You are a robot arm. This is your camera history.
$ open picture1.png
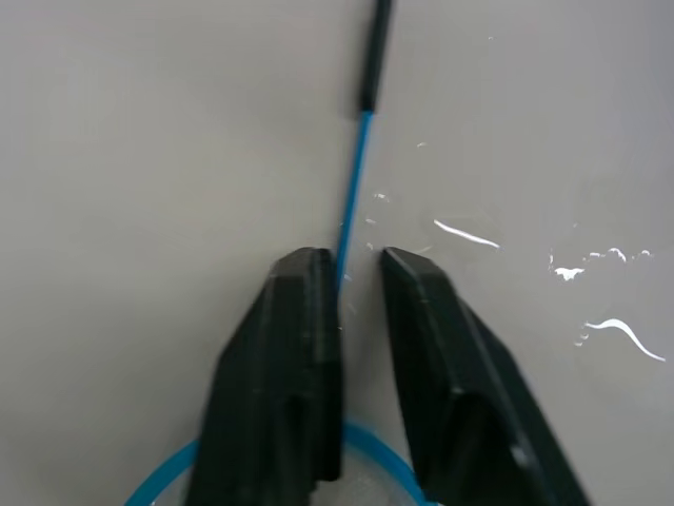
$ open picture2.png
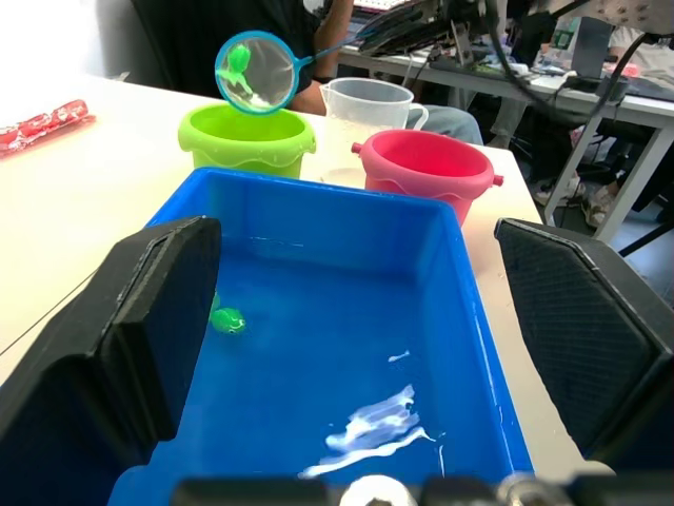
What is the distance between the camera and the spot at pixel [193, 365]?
7.8 cm.
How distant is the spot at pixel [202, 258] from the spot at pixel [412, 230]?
25.7 cm.
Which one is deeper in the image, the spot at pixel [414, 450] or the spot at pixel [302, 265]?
The spot at pixel [302, 265].
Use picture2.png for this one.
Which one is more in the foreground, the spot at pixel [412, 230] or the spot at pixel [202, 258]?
The spot at pixel [202, 258].
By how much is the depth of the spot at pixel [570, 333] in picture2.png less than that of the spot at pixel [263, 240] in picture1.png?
2.9 cm.
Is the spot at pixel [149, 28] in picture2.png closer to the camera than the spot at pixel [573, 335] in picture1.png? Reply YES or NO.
NO.
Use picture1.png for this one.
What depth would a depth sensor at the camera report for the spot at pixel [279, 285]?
7.4 cm.
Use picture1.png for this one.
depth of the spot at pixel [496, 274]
10.5 cm.
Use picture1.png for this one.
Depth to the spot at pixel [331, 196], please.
10.0 cm.
